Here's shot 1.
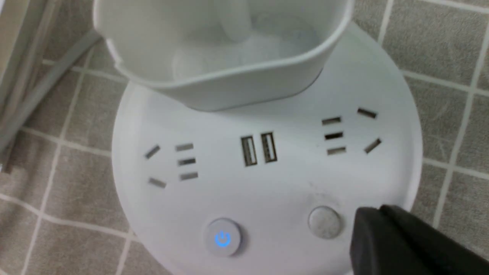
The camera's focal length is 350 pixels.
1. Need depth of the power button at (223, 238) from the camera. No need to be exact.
14 cm
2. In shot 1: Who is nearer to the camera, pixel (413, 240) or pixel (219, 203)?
pixel (413, 240)
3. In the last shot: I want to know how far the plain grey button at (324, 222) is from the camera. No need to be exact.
14 cm
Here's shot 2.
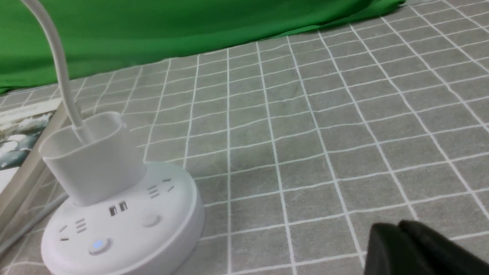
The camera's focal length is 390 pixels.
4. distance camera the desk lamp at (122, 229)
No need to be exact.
31 cm
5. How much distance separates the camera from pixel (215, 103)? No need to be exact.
50 cm
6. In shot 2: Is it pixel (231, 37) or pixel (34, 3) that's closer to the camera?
pixel (34, 3)
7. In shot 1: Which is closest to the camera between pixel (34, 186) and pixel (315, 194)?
pixel (315, 194)
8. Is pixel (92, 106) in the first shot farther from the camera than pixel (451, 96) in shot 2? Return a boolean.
false
